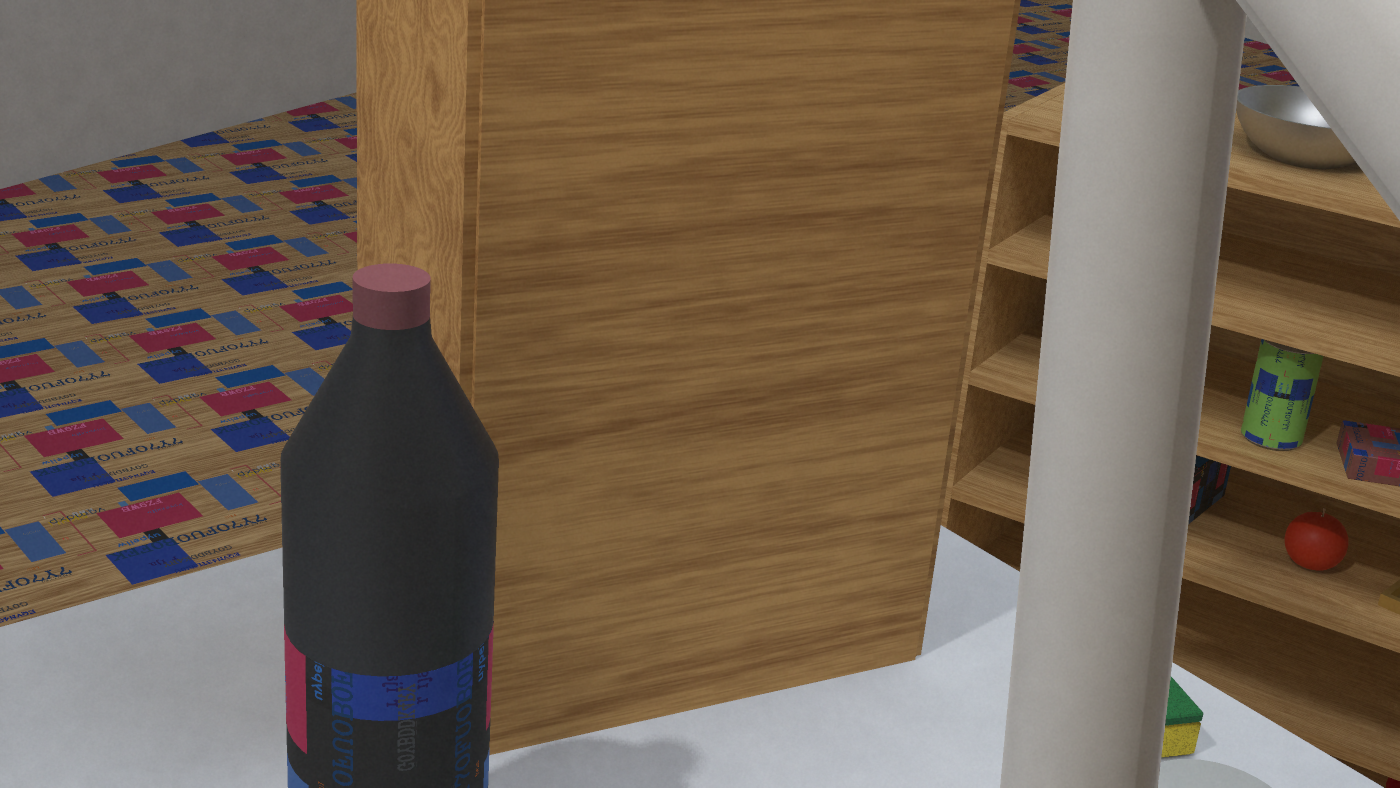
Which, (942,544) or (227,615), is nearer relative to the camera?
(227,615)

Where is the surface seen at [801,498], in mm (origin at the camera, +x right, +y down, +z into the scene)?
(54, 56, 963)

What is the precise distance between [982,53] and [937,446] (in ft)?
0.724

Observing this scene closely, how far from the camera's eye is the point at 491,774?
36.45 inches

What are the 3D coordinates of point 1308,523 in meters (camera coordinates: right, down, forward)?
(0.678, 0.144, 2.004)

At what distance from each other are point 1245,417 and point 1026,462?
32.4 cm

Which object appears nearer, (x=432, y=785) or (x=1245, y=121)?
(x=432, y=785)

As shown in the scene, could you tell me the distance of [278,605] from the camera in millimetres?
1055

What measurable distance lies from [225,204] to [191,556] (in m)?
1.450

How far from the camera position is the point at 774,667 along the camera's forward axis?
1006 mm

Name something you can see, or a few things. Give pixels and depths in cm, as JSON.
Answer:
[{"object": "bottle", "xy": [389, 559], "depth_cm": 70.6}]

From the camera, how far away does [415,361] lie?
2.305 ft

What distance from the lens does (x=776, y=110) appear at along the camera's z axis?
0.856 m

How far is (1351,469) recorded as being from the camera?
1897mm

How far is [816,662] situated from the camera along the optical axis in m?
1.019

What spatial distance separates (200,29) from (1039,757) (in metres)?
3.887

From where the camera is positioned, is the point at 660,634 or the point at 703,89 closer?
the point at 703,89

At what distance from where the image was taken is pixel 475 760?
0.777 meters
